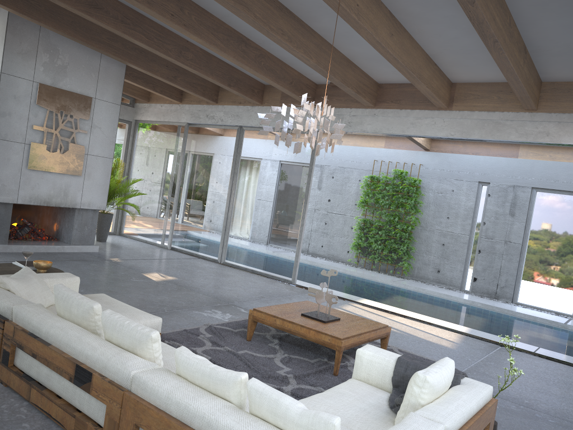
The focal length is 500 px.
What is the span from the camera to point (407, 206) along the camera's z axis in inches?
462

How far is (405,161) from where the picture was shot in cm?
1207

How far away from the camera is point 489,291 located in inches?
424

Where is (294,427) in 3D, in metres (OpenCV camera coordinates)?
(0.03, 0.93, 2.16)

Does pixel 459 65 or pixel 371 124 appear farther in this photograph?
pixel 371 124

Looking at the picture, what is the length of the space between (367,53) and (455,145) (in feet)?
18.3

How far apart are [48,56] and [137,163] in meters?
3.94

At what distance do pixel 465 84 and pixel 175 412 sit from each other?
6245 mm

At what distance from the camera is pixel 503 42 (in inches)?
191

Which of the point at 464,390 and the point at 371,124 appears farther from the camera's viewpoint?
the point at 371,124

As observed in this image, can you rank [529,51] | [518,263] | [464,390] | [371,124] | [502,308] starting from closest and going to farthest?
[464,390], [529,51], [371,124], [502,308], [518,263]

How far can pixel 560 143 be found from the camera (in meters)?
6.31

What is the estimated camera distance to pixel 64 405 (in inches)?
114

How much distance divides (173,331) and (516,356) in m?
4.21

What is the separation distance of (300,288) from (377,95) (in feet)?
11.3

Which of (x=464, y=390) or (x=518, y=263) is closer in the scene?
(x=464, y=390)

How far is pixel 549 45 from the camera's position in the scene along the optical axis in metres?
5.41

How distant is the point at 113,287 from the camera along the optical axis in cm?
653

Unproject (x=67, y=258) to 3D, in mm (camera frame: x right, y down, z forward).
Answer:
(-3526, 698, 7986)

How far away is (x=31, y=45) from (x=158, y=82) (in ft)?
9.23

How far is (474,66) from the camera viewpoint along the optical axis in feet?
21.1

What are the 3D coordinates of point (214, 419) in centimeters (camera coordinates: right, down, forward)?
(-32, 92, 224)

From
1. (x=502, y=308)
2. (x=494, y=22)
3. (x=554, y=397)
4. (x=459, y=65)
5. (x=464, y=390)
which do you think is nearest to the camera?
(x=464, y=390)
